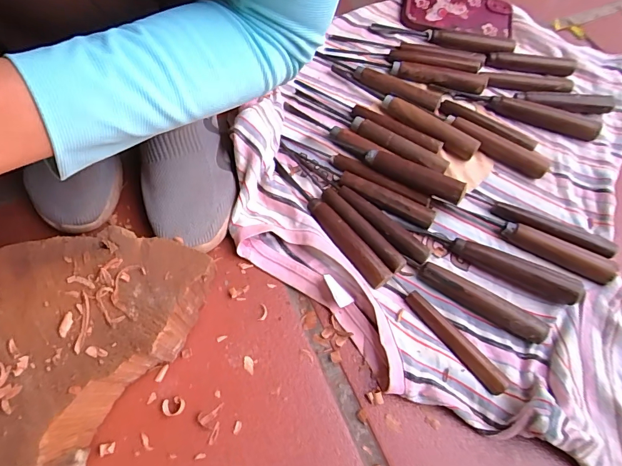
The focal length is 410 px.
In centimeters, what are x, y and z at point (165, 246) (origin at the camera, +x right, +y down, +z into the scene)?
(-11.4, 1.1, 31.4)

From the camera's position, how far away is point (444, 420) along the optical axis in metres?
0.350

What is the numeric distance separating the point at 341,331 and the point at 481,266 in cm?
15.1

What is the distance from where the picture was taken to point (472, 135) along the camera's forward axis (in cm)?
47.4

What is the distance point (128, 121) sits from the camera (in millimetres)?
203

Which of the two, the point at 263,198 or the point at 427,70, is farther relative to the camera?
the point at 427,70

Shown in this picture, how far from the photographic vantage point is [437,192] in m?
0.407

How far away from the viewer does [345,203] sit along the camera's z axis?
0.413m

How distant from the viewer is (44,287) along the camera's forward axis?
0.291m

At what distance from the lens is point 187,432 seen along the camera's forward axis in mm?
324

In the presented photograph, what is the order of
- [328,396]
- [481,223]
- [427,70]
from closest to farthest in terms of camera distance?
[328,396]
[481,223]
[427,70]

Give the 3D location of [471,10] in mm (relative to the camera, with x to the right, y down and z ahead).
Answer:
(227, -316, 583)

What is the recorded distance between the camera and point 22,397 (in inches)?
10.09

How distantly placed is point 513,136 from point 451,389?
30.7 centimetres

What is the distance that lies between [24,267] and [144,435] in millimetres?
160

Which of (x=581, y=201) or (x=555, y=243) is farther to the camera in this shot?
(x=581, y=201)

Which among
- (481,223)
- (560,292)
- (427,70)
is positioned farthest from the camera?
(427,70)

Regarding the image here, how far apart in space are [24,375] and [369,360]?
0.261m

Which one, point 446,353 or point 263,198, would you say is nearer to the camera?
point 446,353

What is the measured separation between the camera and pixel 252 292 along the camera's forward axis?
0.376 m

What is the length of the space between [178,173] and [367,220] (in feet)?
0.612

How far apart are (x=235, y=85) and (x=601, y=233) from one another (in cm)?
41.5

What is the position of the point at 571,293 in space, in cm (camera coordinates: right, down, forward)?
(24.0, 5.6, 39.0)
